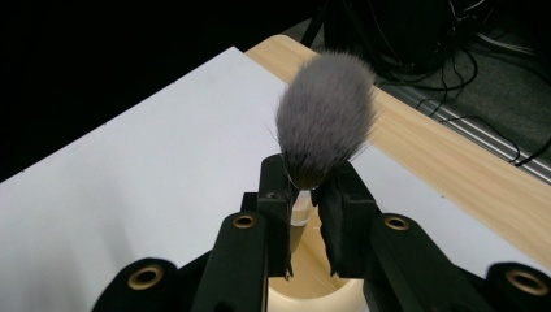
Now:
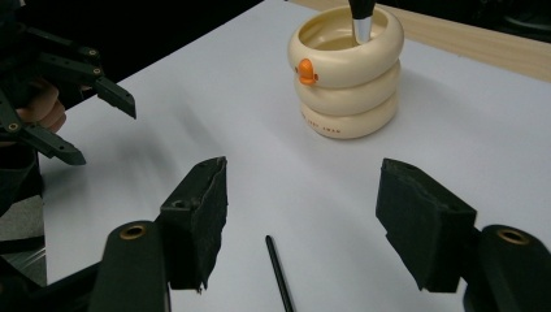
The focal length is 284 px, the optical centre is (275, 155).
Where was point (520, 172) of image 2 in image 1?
out of view
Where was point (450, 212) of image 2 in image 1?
on the gripper
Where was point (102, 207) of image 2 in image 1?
out of view
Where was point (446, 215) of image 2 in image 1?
on the gripper
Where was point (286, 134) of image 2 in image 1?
hidden
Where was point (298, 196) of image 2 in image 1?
out of view
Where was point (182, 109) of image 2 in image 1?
[113, 229]
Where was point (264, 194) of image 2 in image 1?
out of view
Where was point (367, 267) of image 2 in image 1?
out of view
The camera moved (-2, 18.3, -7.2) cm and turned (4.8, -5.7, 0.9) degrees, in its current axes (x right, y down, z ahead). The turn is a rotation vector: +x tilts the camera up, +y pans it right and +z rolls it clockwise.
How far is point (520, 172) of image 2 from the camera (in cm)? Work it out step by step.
Match in image 1: out of view, so can't triangulate
Depth ≈ 22.6 cm
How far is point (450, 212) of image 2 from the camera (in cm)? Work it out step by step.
Match in image 1: it moves with the camera, so can't triangulate
Depth ≈ 6.8 cm
